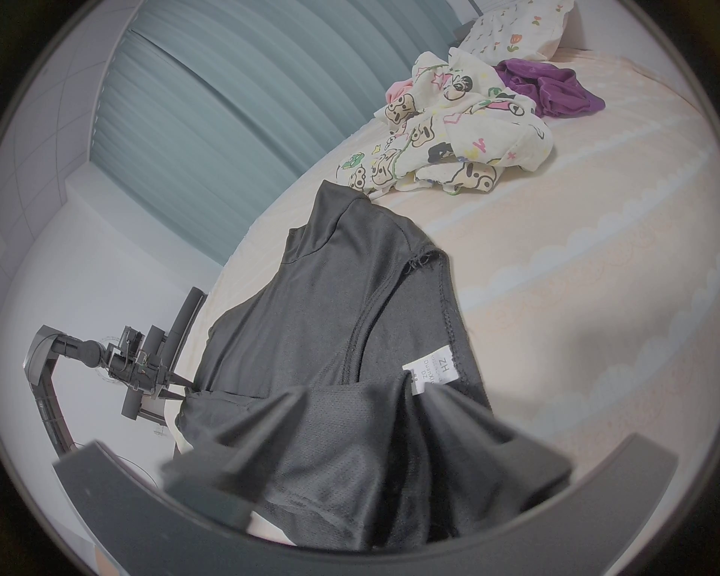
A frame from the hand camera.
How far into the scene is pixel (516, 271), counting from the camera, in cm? Depth: 9.7 cm.
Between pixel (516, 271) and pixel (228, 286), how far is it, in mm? I get 797 mm.
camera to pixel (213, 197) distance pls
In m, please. I'd estimate 1.507 m.
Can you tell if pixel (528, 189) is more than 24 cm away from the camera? No.
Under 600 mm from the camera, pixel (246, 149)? No.
